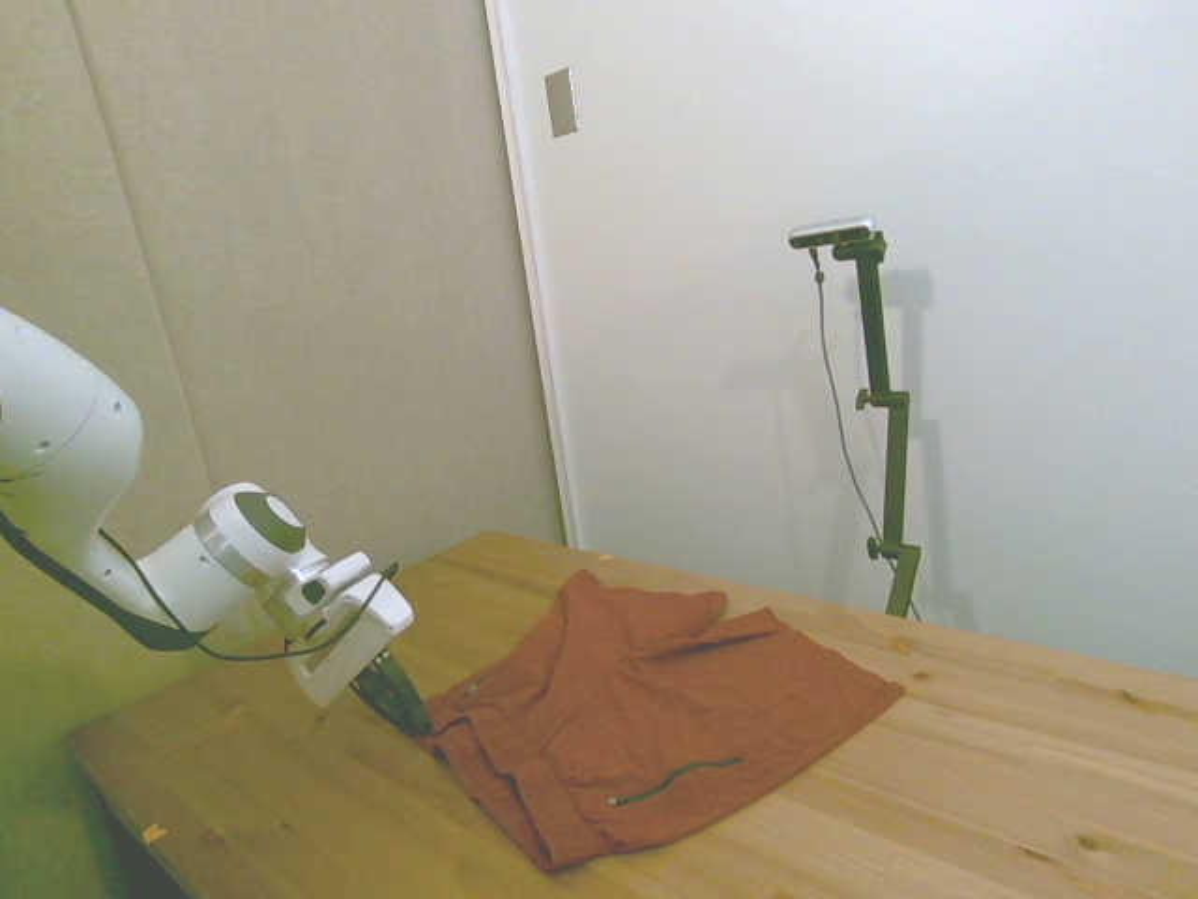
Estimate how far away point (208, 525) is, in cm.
73.1
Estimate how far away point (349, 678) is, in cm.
84.7
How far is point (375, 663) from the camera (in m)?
0.818
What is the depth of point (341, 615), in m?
0.811
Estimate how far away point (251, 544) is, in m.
0.731
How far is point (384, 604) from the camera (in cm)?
78.8
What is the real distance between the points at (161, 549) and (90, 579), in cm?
9.8
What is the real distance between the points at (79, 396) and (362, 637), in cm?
38.4
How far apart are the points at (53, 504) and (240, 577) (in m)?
0.206
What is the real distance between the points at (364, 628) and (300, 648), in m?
0.116
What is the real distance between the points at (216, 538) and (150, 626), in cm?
9.9
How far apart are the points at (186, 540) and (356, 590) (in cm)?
17.0
